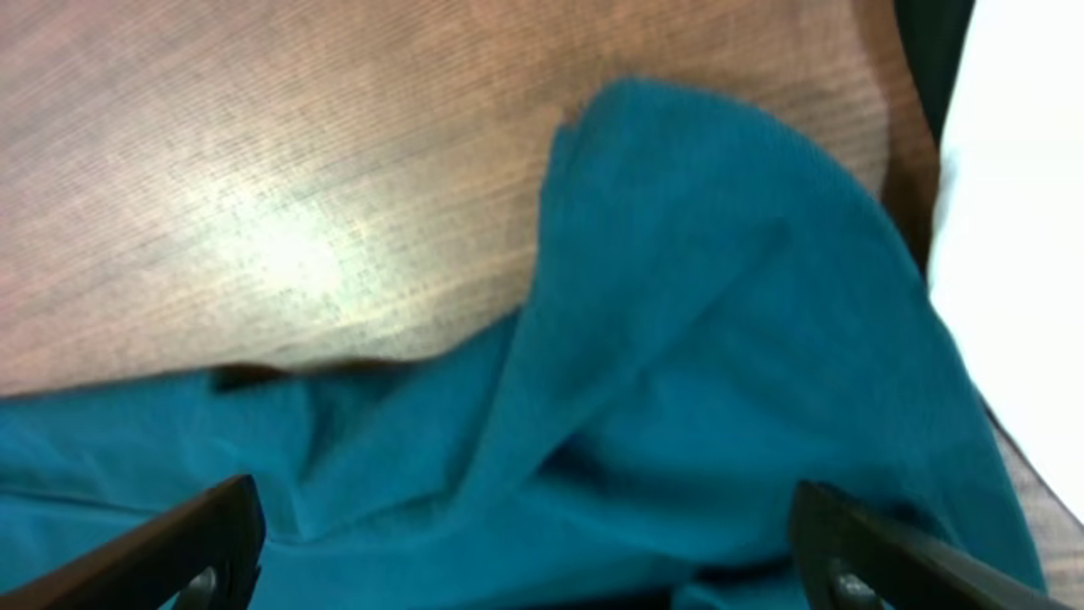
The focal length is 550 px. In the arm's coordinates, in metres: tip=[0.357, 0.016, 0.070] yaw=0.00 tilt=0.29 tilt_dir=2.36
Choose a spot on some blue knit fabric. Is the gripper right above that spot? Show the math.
Blue knit fabric: at (566, 465)
Going straight down, the gripper lands at: (579, 388)
Offset right in the image ≈ -0.007 m
Offset up in the image ≈ -0.034 m
Image right, in the arm's axes = (cos(yaw), sin(yaw)) = (cos(0.00), sin(0.00)) = (1.000, 0.000)
Image up, in the arm's axes = (-sin(yaw), cos(yaw)) = (0.000, 1.000)
Move = offset right × image right + offset up × image up = -0.007 × (1.000, 0.000) + (-0.034) × (0.000, 1.000) = (-0.007, -0.034) m
Goal = tip + move = (0.357, 0.016) + (-0.007, -0.034) = (0.350, -0.018) m
Distance to move = √((-0.007)² + (-0.034)²) = 0.035 m
Lined up (within 0.02 m)? 0.035 ≥ 0.02, so no
